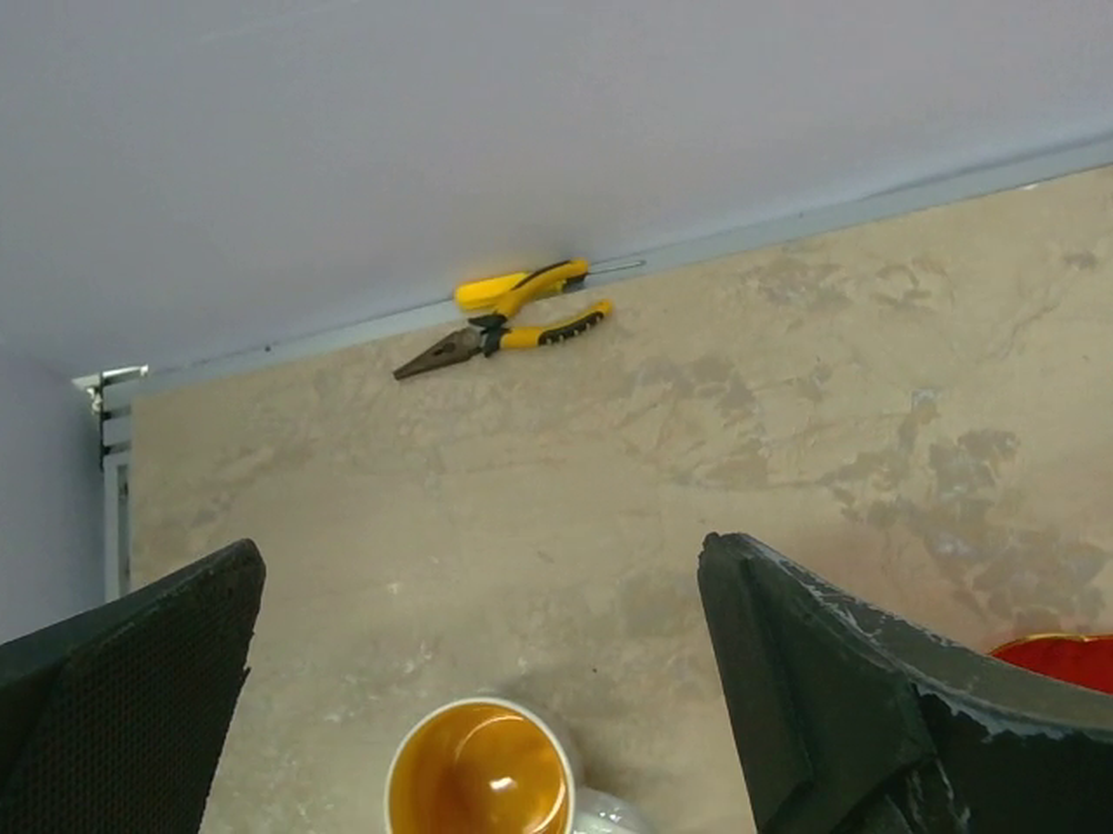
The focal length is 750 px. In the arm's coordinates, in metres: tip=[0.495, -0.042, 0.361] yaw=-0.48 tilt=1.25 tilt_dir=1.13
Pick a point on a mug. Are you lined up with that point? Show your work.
Mug: pixel (487, 765)
Spot straight below the gripper: (577, 686)
Offset right in the picture: about -0.053 m
Offset up in the picture: about -0.043 m
Picture right, in the arm's axes = (cos(yaw), sin(yaw)) = (cos(-0.48), sin(-0.48)) = (0.887, -0.462)
Picture up, in the arm's axes = (-sin(yaw), cos(yaw)) = (0.462, 0.887)
Move = offset right * picture right + offset up * picture up = -0.053 * (0.887, -0.462) + (-0.043) * (0.462, 0.887) = (-0.067, -0.014) m
Target = tip + move = (0.495, -0.042) + (-0.067, -0.014) = (0.428, -0.056) m
Distance to move = sqrt((-0.067)^2 + (-0.014)^2) = 0.068 m
Lined up (within 0.02 m)? 0.068 >= 0.02, so no
